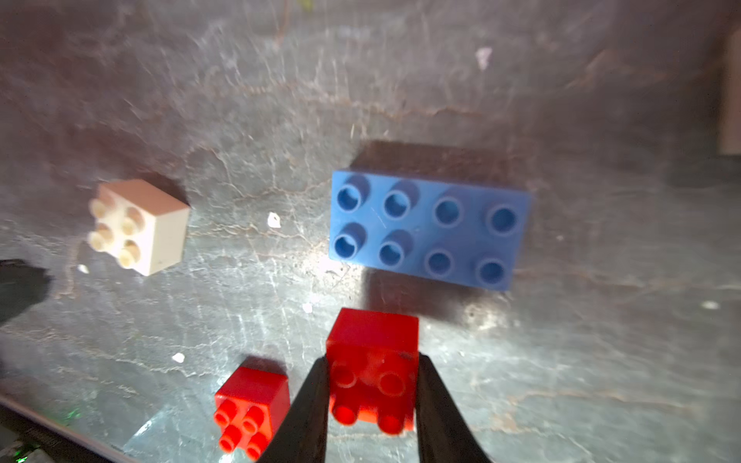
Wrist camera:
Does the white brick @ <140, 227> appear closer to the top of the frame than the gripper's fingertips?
Yes

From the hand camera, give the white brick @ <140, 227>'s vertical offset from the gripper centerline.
3.6 centimetres up

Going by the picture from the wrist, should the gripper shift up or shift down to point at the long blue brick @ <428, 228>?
Up

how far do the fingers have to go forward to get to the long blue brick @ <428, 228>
Approx. 1.4 centimetres

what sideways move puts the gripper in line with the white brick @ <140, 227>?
10.2 centimetres to the left

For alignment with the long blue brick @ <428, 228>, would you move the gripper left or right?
Right

